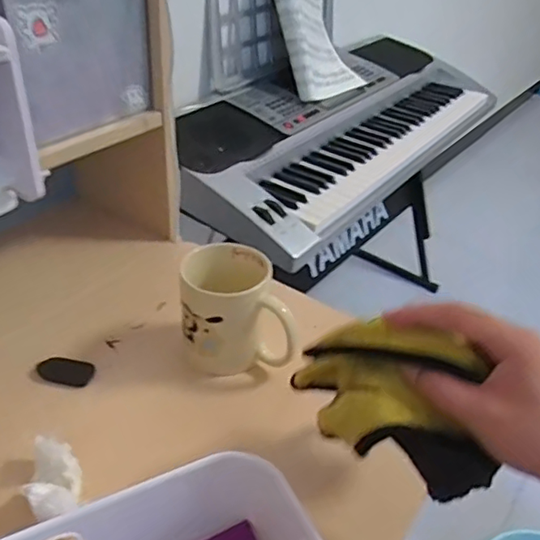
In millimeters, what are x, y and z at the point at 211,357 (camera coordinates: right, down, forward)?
(-53, 79, 507)

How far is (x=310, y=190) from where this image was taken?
0.969 meters

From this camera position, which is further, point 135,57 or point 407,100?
point 407,100

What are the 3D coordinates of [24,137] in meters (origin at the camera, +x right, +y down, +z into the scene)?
(-0.179, -0.097, 0.411)

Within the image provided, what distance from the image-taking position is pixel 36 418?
0.473 meters

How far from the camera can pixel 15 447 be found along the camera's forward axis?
0.449m

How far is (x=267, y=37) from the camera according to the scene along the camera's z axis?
1.201m

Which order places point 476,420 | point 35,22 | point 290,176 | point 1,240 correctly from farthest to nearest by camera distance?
1. point 290,176
2. point 1,240
3. point 35,22
4. point 476,420

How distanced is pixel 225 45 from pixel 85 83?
2.136ft

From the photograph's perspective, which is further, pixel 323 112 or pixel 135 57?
pixel 323 112

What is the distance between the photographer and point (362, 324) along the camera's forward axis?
34.4cm

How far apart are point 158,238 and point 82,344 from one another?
0.203 m

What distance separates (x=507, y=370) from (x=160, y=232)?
492 millimetres

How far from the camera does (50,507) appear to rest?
372 mm

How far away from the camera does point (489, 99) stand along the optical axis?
1.485 metres

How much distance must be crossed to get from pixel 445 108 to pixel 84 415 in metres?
1.164

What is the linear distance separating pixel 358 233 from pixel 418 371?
1.156 m

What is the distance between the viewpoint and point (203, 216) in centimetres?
92.1

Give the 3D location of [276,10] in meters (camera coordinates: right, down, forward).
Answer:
(0.014, -0.511, 1.110)

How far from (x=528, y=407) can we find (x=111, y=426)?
33.2 cm

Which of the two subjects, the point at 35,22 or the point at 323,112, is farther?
the point at 323,112

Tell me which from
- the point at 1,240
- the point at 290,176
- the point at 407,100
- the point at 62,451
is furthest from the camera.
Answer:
the point at 407,100

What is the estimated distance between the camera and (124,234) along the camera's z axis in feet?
2.333
